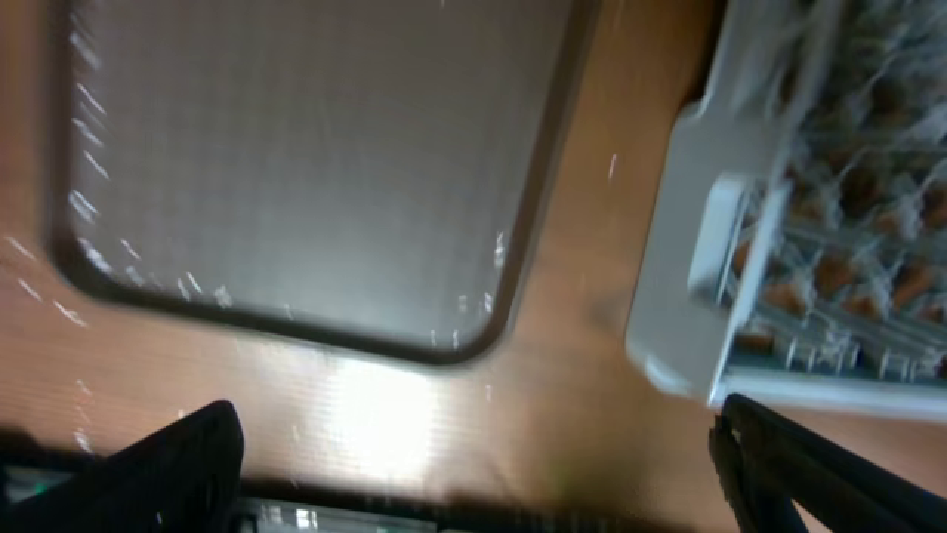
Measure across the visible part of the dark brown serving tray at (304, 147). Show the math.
Actual span ≈ 31.3 cm
Edges: (51, 182), (551, 182)
Span in pixels = 551 - 51 = 500 px
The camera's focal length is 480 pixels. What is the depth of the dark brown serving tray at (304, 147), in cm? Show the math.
Depth = focal length * actual span / span in pixels = 480 * 31.3 / 500 = 30.0 cm
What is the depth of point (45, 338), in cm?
32.4
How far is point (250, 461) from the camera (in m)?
0.352
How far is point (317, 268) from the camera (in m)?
0.316
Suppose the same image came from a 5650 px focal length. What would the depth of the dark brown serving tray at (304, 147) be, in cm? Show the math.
Depth = focal length * actual span / span in pixels = 5650 * 31.3 / 500 = 353.7 cm
